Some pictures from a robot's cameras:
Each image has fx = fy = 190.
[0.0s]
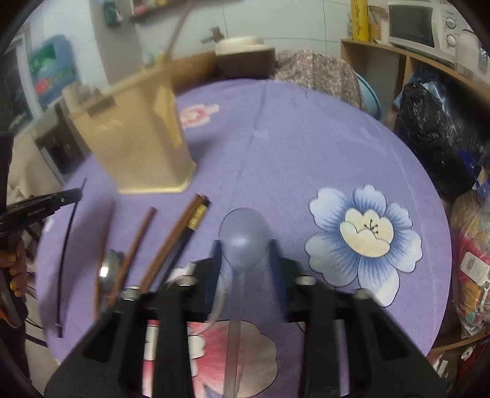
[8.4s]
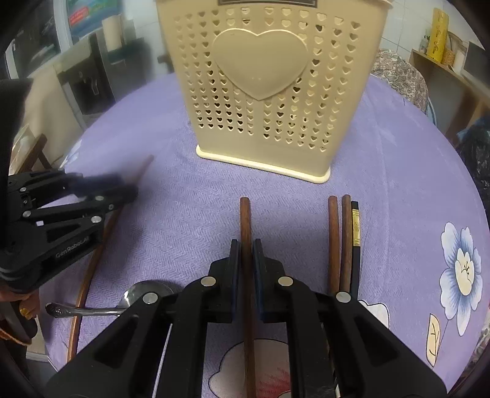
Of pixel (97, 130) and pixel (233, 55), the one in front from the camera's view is pixel (233, 55).
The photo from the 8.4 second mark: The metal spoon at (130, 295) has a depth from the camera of 107 mm.
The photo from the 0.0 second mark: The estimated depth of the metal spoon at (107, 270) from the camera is 154 mm.
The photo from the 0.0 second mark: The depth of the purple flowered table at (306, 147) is 267 mm.
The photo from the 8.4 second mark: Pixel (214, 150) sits 172 mm from the camera.
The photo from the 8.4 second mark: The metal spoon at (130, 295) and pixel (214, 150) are 146 mm apart.
